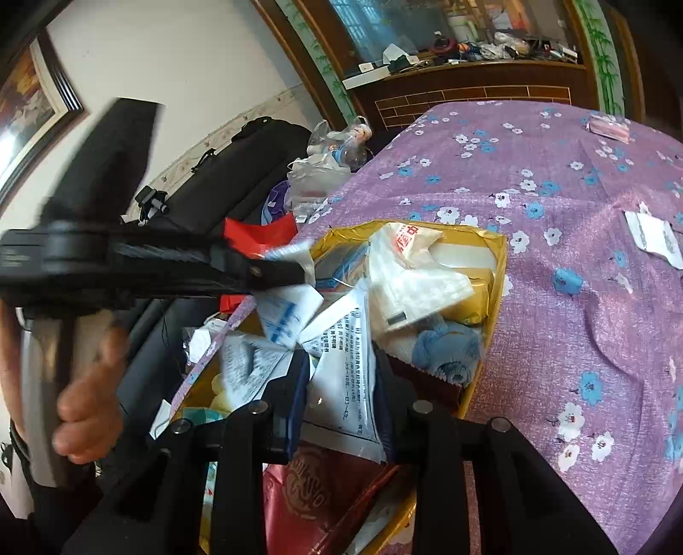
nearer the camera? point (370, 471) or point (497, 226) point (370, 471)
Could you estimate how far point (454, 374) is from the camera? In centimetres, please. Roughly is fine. 10
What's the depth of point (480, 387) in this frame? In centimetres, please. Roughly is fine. 14
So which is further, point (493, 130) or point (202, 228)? point (202, 228)
